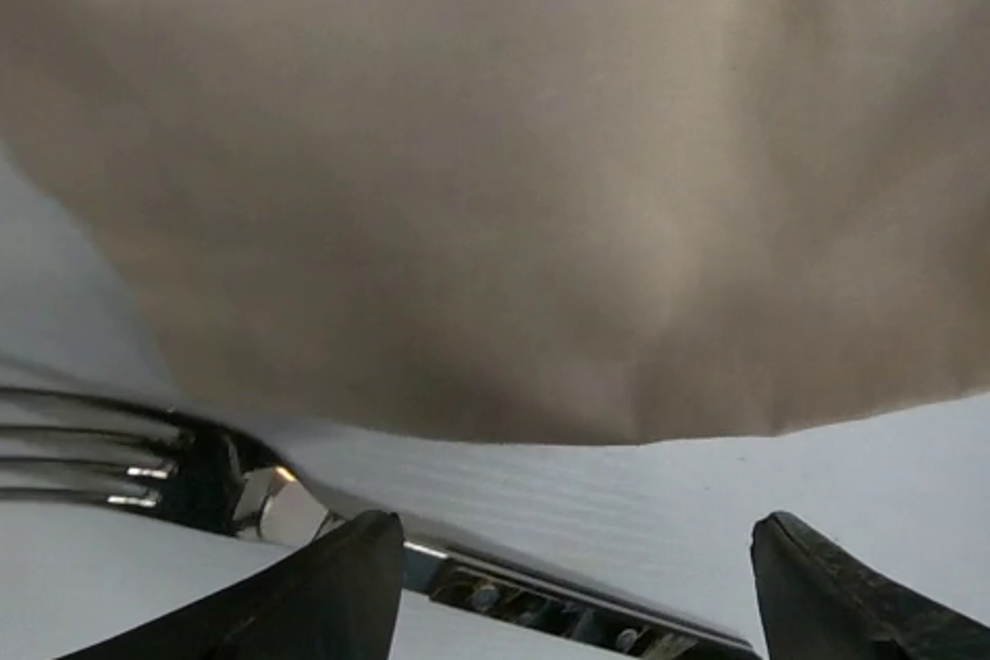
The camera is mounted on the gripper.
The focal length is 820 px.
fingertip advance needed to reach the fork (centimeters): 0.9
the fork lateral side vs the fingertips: left
